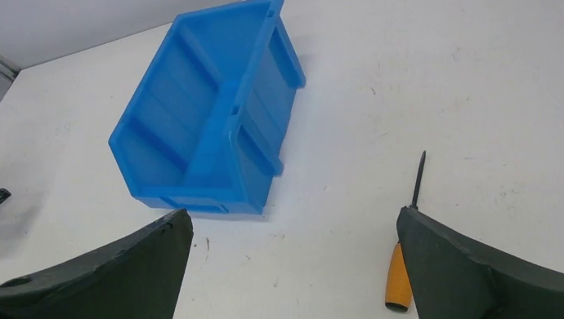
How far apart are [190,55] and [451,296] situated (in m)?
0.467

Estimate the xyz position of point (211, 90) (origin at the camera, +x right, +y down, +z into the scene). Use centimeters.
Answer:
(-10.3, -10.0, 52.6)

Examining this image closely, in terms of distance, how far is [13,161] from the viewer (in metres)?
0.664

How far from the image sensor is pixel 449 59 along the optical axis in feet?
1.370

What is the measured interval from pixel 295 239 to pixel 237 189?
7.9 cm

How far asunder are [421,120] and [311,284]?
213 mm

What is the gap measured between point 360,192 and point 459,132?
12.0 cm

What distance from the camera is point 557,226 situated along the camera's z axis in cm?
27.5

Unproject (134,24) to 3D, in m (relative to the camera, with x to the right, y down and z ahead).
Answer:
(-0.317, -0.290, 0.786)

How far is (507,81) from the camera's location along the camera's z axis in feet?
1.215

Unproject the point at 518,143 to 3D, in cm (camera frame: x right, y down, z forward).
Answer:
(22.8, -1.6, 32.8)

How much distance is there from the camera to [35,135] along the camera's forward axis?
692 mm

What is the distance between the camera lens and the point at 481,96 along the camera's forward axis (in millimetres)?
372

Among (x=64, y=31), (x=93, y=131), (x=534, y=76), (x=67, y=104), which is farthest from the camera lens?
(x=64, y=31)

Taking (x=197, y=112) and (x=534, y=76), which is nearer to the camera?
(x=534, y=76)

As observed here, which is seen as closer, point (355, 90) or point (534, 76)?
point (534, 76)

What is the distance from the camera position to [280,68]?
435 mm

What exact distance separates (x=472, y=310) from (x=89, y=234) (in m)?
0.509

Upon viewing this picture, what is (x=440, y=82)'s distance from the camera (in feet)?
1.323

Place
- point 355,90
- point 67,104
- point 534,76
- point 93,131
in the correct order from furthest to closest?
1. point 67,104
2. point 93,131
3. point 355,90
4. point 534,76

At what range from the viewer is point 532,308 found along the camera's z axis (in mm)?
62

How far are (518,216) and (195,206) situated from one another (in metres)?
0.319

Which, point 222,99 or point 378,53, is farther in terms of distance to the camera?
point 222,99
